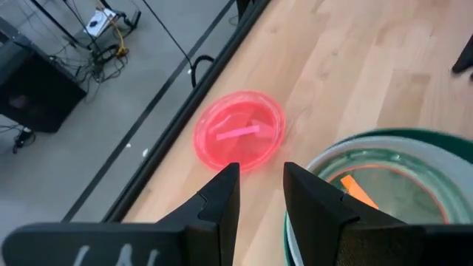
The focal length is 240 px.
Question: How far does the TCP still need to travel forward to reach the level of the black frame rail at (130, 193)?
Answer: Close to 9.6 inches.

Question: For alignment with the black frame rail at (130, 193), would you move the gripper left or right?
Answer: For the black frame rail at (130, 193), it's left.

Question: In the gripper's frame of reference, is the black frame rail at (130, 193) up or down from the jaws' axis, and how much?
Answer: Shift 6.7 inches down.

